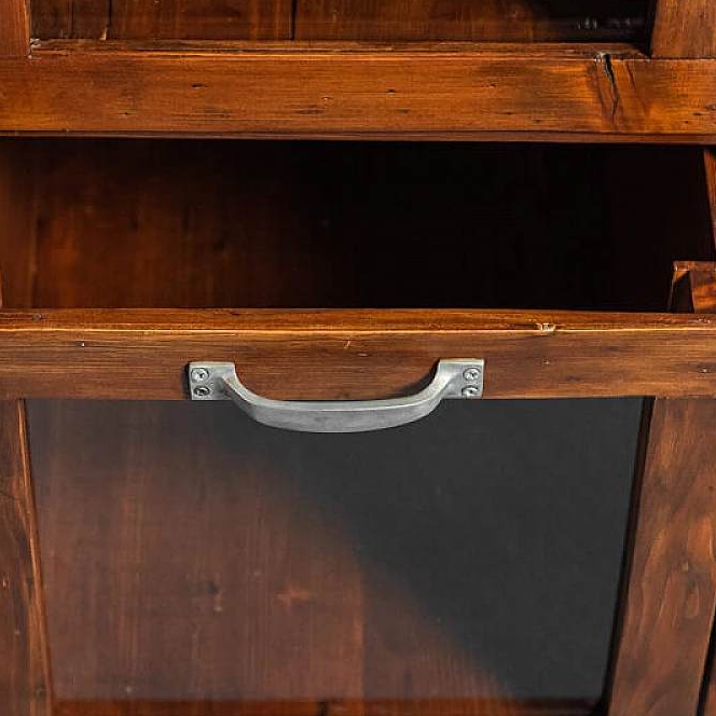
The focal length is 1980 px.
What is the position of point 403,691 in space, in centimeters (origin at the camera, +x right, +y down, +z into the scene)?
(3, 19, 112)

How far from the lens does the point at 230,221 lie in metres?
1.16

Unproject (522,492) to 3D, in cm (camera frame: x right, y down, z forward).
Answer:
(9, 7, 105)

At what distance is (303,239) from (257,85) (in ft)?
0.78

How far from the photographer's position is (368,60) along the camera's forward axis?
92 cm

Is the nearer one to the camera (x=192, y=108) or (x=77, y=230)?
(x=192, y=108)

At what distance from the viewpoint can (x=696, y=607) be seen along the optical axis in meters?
1.04

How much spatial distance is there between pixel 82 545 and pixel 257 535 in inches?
4.1

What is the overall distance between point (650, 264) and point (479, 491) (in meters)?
0.15

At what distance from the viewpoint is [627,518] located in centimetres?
102

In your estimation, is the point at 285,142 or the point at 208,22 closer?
the point at 208,22

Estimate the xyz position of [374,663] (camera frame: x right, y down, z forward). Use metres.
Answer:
(0.01, 0.17, 1.12)

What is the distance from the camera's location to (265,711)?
3.66 feet

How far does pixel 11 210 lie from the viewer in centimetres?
108

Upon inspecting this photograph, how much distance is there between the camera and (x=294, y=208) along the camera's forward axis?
117 centimetres

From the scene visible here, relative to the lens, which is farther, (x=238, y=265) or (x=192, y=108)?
(x=238, y=265)

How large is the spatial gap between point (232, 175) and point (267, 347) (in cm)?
29

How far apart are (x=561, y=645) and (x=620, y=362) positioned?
0.24m

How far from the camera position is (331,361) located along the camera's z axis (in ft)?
3.00

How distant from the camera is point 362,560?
1131mm

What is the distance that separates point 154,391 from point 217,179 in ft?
0.92
